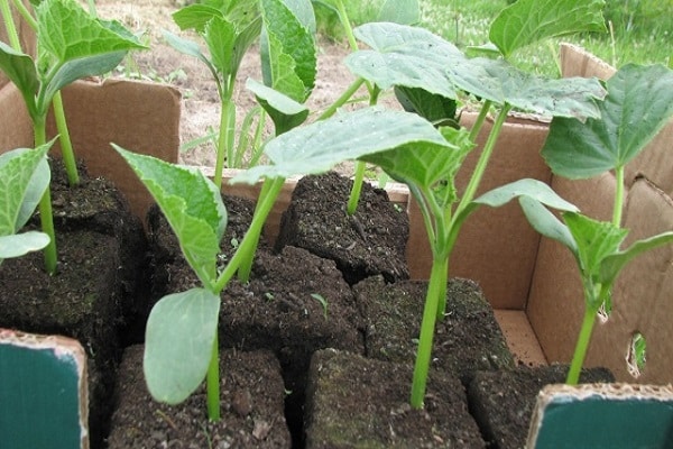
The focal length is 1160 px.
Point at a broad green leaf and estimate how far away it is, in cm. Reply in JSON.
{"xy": [343, 141], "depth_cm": 30.1}
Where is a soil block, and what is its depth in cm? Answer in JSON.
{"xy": [191, 417], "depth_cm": 35.7}
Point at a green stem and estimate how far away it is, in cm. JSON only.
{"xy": [46, 207], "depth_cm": 39.2}
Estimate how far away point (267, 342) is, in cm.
40.3
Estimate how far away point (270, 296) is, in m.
0.411
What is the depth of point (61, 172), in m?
0.462
